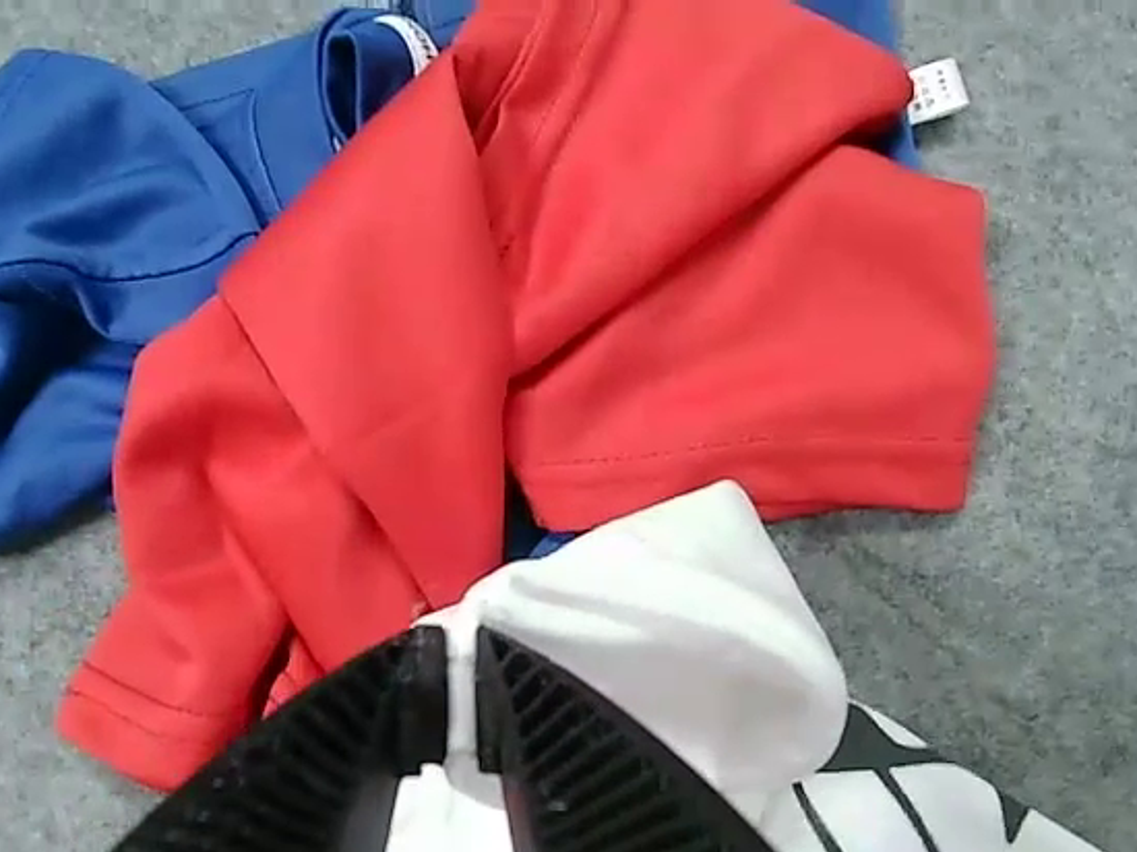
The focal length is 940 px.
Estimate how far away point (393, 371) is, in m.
0.19
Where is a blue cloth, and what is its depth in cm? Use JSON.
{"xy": [69, 216], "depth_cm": 24.4}
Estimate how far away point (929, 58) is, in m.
0.24
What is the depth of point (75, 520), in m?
0.25
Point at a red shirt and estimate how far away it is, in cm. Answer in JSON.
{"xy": [617, 267], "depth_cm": 20.2}
